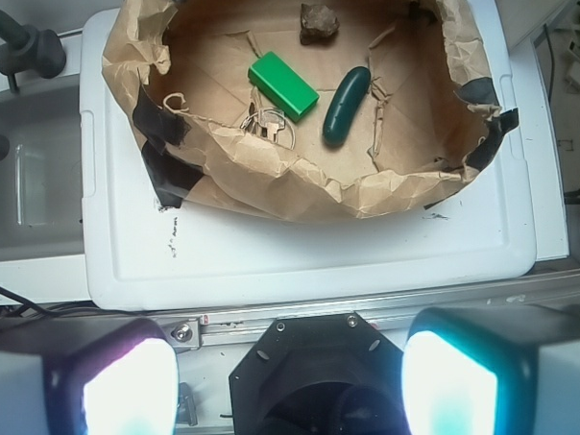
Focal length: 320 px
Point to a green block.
284,84
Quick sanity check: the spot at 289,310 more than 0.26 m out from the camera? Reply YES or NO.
YES
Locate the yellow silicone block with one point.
I can't spot any yellow silicone block.
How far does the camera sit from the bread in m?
I can't find the bread in this picture.
